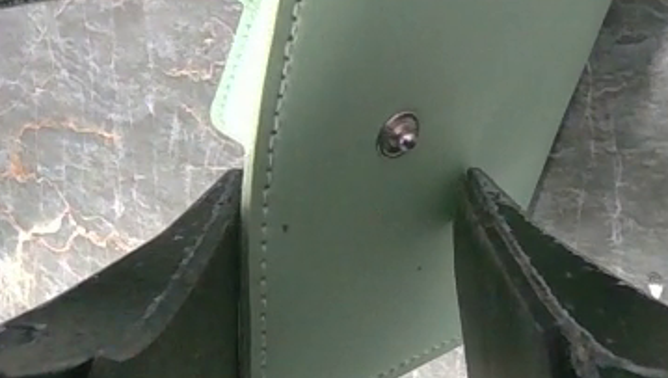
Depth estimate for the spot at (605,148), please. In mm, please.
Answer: 164 mm
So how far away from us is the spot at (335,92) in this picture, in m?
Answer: 0.12 m
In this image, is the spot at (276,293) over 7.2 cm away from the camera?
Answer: Yes
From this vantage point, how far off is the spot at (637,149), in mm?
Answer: 160 mm
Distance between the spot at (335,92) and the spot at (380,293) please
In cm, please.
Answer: 5 cm
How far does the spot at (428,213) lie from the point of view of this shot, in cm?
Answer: 15 cm
